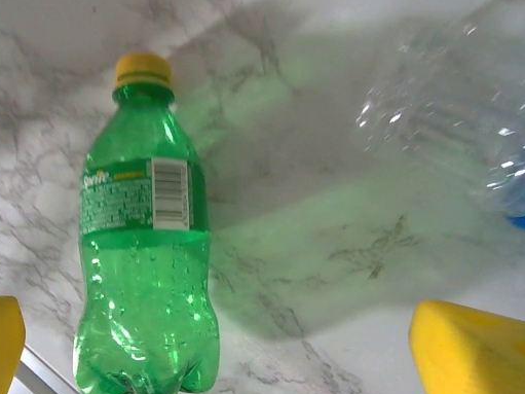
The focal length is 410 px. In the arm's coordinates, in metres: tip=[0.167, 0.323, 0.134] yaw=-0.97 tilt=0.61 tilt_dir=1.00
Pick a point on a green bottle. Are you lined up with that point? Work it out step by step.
Green bottle: at (147, 337)
Where the gripper would land if it went straight down: (278, 262)
Offset right in the image ≈ -0.044 m
Offset up in the image ≈ -0.023 m
Image right, in the arm's axes = (cos(yaw), sin(yaw)) = (cos(-0.97), sin(-0.97)) = (0.565, -0.825)
Image up, in the arm's axes = (-sin(yaw), cos(yaw)) = (0.825, 0.565)
Move = offset right × image right + offset up × image up = -0.044 × (0.565, -0.825) + (-0.023) × (0.825, 0.565) = (-0.044, 0.023) m
Goal = tip + move = (0.167, 0.323) + (-0.044, 0.023) = (0.123, 0.346) m
Distance to move = √((-0.044)² + 0.023²) = 0.050 m
Lined up (within 0.02 m)? 0.050 ≥ 0.02, so no
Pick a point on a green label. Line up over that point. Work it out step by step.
Green label: at (145, 193)
Where the gripper would land if it went straight down: (278, 262)
Offset right in the image ≈ -0.048 m
Offset up in the image ≈ 0.033 m
Image right, in the arm's axes = (cos(yaw), sin(yaw)) = (cos(-0.97), sin(-0.97)) = (0.565, -0.825)
Image up, in the arm's axes = (-sin(yaw), cos(yaw)) = (0.825, 0.565)
Move = offset right × image right + offset up × image up = -0.048 × (0.565, -0.825) + 0.033 × (0.825, 0.565) = (0.000, 0.058) m
Goal = tip + move = (0.167, 0.323) + (0.000, 0.058) = (0.167, 0.381) m
Distance to move = √(0.000² + 0.058²) = 0.058 m
Already lined up (within 0.02 m)? 0.058 ≥ 0.02, so no
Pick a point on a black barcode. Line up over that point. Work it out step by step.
Black barcode: at (170, 171)
Where the gripper would land if it went straight down: (278, 262)
Offset right in the image ≈ -0.040 m
Offset up in the image ≈ 0.044 m
Image right, in the arm's axes = (cos(yaw), sin(yaw)) = (cos(-0.97), sin(-0.97)) = (0.565, -0.825)
Image up, in the arm's axes = (-sin(yaw), cos(yaw)) = (0.825, 0.565)
Move = offset right × image right + offset up × image up = -0.040 × (0.565, -0.825) + 0.044 × (0.825, 0.565) = (0.014, 0.058) m
Goal = tip + move = (0.167, 0.323) + (0.014, 0.058) = (0.181, 0.381) m
Distance to move = √(0.014² + 0.058²) = 0.060 m
Already lined up (within 0.02 m)? 0.060 ≥ 0.02, so no
